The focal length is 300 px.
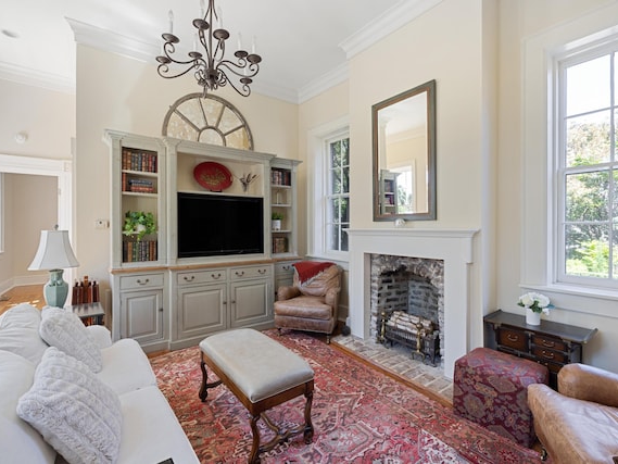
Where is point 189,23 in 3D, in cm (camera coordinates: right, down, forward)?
(-125, -217, 310)

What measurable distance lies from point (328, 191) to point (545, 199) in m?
2.66

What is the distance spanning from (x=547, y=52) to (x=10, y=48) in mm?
5471

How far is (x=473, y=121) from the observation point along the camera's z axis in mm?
2507

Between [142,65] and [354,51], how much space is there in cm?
249

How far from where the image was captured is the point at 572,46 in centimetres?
227

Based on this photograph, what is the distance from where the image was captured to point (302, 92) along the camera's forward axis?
4694 mm

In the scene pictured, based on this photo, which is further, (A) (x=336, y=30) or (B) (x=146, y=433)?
(A) (x=336, y=30)

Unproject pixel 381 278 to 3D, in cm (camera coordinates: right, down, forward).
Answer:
(82, 53, 343)

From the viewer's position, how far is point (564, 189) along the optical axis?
2.39 metres

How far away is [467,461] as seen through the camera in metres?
1.73

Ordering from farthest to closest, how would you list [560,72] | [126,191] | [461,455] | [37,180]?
1. [37,180]
2. [126,191]
3. [560,72]
4. [461,455]

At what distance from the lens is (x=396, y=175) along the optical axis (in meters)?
3.14

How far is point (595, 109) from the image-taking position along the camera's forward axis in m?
2.26

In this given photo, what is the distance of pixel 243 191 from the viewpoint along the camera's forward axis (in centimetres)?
419

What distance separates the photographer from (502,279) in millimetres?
2607

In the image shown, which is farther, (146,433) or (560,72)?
(560,72)

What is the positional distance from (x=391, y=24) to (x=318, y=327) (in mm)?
3309

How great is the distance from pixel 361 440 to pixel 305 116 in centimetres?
422

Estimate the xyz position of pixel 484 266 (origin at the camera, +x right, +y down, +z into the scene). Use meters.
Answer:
(1.44, 0.28, 2.49)

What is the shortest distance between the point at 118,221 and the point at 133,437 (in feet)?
8.00

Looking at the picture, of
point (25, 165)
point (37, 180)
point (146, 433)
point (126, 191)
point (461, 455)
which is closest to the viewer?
point (146, 433)
